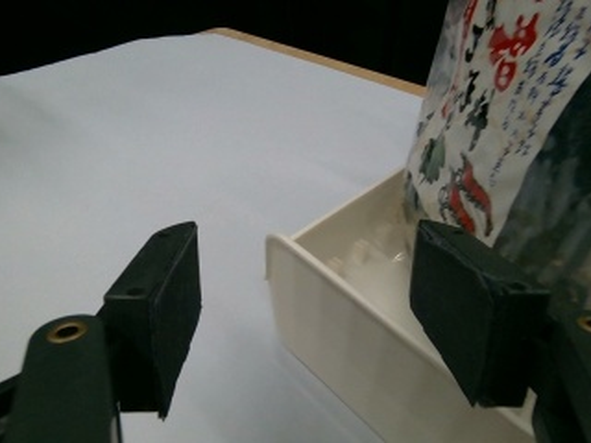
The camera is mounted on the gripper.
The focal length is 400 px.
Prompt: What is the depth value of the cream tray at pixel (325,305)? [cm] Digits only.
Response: 15.3

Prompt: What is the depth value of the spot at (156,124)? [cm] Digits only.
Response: 41.8

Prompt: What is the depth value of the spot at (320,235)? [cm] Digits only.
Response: 22.8

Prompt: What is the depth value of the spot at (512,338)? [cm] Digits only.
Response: 7.2

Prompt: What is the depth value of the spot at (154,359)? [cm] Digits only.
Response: 6.5

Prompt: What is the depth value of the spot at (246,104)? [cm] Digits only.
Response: 46.0

